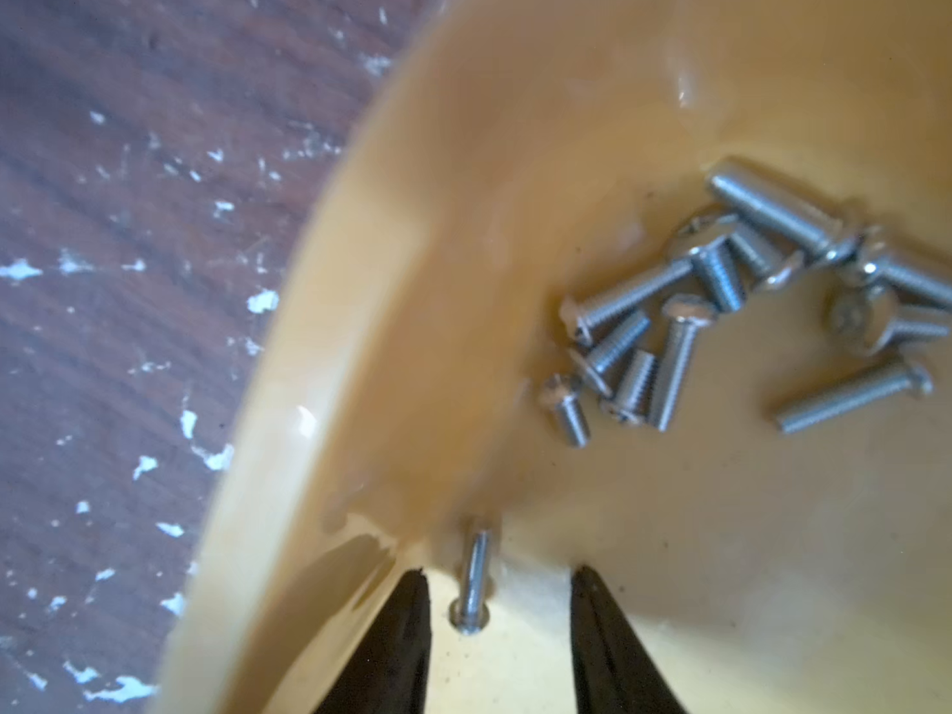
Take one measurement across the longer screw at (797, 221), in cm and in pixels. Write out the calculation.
Physical size ≈ 2.6 cm
Edge pixels: (707, 178), (854, 249)
Size in the image = √((854 - 707)² + (249 - 178)²) = 163 px
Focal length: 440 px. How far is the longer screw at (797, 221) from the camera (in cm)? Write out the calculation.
Distance from the camera = focal length × physical size / size in the image = 440 × 2.6 / 163 = 7.0 cm
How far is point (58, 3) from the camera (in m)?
0.088
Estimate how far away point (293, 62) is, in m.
0.083
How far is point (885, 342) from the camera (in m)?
0.075
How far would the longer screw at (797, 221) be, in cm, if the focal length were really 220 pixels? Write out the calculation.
Distance from the camera = focal length × physical size / size in the image = 220 × 2.6 / 163 = 3.5 cm
